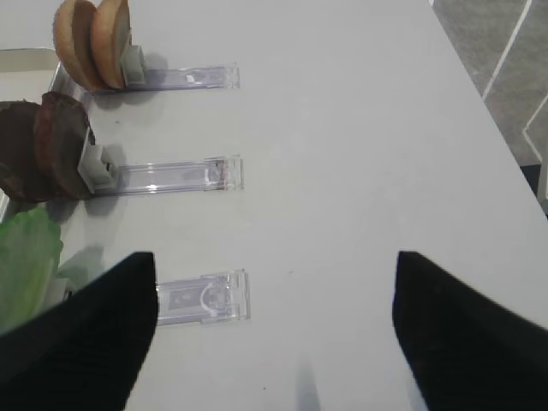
the patties at (47, 149) distance from fingertips (metres):
0.27
the lettuce at (26, 257) lateral position vs fingertips (metres; count right as positive):
-0.16
fingertips to the lettuce at (26, 257) along approach axis (metres):
0.14
